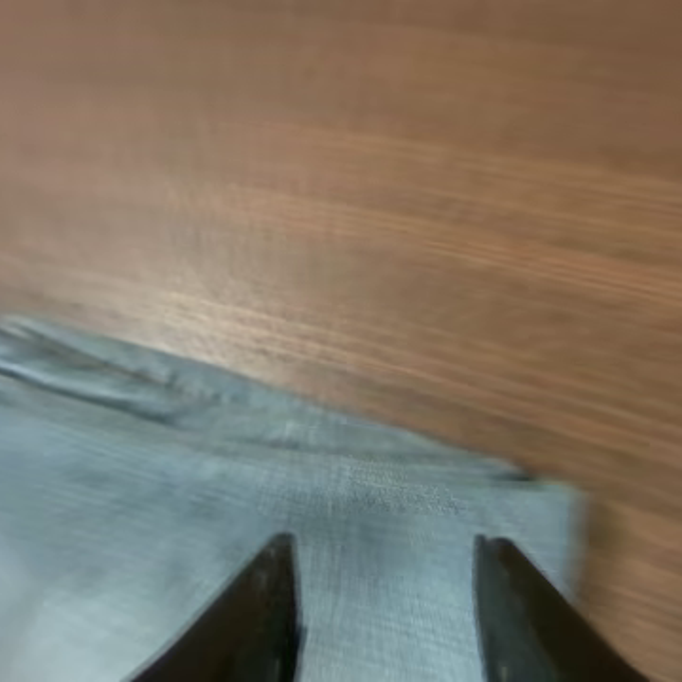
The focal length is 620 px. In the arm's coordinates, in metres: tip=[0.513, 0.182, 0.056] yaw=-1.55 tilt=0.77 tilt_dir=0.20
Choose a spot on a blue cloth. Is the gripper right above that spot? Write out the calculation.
Blue cloth: at (55, 474)
Going straight down, the gripper lands at: (445, 557)
Offset right in the image ≈ -0.118 m
Offset up in the image ≈ 0.022 m
Image right, in the arm's axes = (cos(yaw), sin(yaw)) = (cos(-1.55), sin(-1.55)) = (0.021, -1.000)
Image up, in the arm's axes = (-sin(yaw), cos(yaw)) = (1.000, 0.021)
Move = offset right * image right + offset up * image up = -0.118 * (0.021, -1.000) + 0.022 * (1.000, 0.021) = (0.020, 0.118) m
Target = tip + move = (0.513, 0.182) + (0.020, 0.118) = (0.533, 0.300) m
Distance to move = sqrt(0.020^2 + 0.118^2) = 0.120 m
Lined up (within 0.02 m)? 0.120 >= 0.02, so no
